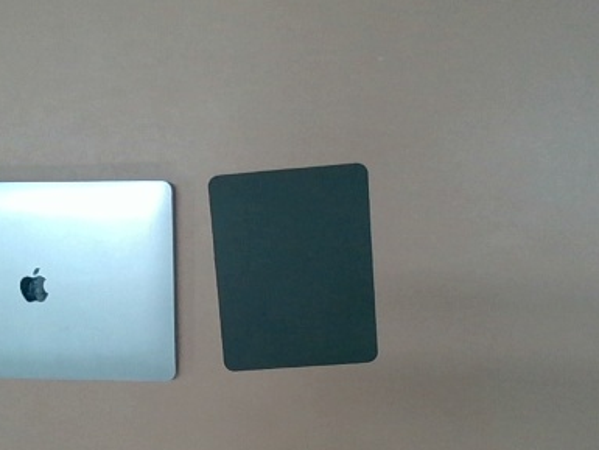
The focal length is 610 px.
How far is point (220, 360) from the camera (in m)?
0.652
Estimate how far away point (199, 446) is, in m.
0.666
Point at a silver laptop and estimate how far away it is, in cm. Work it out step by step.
Position in the image: (28, 279)
Endpoints: (32, 183), (33, 378)
Apparent size = sqrt((33 - 32)^2 + (378 - 183)^2) = 195 px
Real size: about 21.0 cm
Depth = focal length * real size / apparent size = 610 * 21.0 / 195 = 65.7 cm
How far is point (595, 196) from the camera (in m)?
0.610
